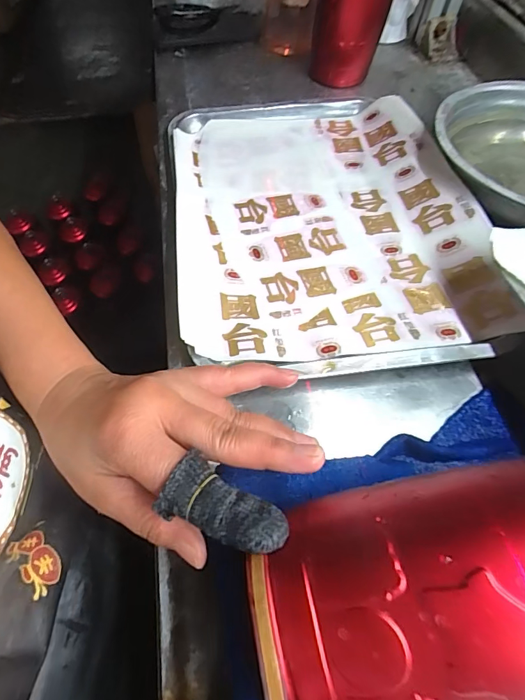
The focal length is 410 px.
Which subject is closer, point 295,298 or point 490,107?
point 295,298

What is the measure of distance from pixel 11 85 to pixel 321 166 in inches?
70.55

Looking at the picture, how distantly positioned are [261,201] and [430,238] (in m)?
0.159

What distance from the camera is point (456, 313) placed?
0.347 m

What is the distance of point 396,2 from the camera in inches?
20.52

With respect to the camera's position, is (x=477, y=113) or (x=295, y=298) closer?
(x=295, y=298)

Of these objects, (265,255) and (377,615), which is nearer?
(377,615)

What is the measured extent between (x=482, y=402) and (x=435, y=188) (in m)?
0.204

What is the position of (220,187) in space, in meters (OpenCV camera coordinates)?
(-0.044, -0.168, 0.394)

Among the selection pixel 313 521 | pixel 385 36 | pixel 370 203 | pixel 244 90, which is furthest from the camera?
pixel 385 36

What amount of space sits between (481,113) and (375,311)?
286 mm

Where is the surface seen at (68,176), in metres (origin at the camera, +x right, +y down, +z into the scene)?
(-0.794, -0.717, 1.496)

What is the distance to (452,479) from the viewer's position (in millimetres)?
191

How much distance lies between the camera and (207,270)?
338 millimetres

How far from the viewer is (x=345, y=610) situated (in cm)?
15.9

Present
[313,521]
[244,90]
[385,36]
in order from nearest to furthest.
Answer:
[313,521] → [244,90] → [385,36]

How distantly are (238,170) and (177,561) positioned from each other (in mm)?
357

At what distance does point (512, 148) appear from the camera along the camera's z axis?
0.443 m

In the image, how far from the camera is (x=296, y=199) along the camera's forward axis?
399mm

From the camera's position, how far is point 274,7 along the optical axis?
0.610 m

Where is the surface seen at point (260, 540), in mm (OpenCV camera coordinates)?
(-2, 74, 174)

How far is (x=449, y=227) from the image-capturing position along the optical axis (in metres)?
0.376

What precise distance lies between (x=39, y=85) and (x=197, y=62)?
4.689 ft
